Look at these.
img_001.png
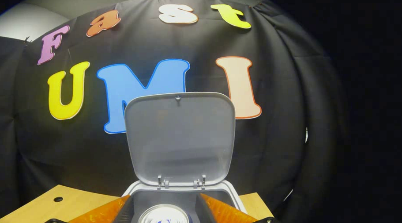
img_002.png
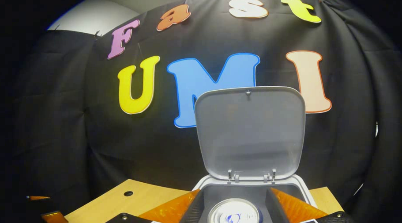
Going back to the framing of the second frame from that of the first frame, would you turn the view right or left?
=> Left
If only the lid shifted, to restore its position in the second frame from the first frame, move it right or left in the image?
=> Right
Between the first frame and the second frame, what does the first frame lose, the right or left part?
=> Left
